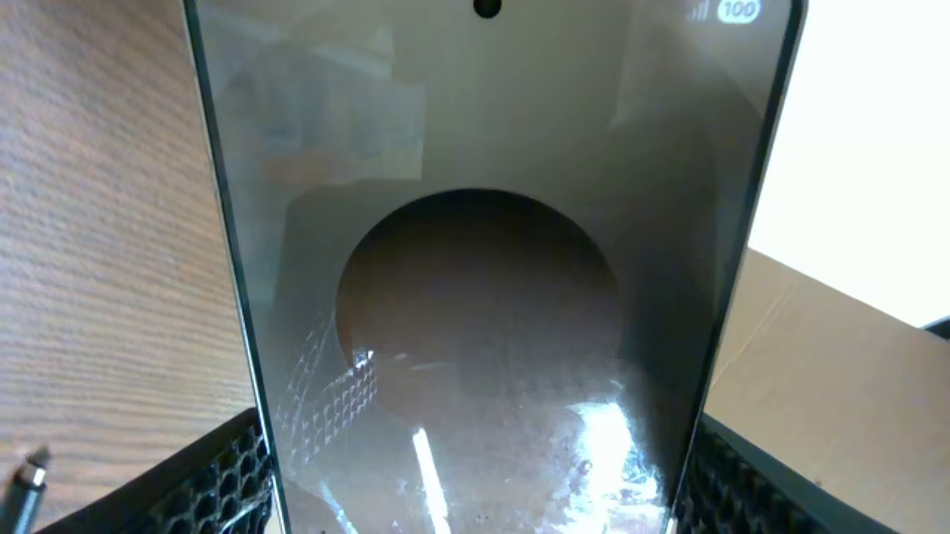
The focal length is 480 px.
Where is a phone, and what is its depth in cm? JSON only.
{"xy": [490, 156], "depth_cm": 7.2}
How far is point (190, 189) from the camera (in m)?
0.166
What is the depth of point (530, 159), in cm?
7.2
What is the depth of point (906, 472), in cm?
68.7
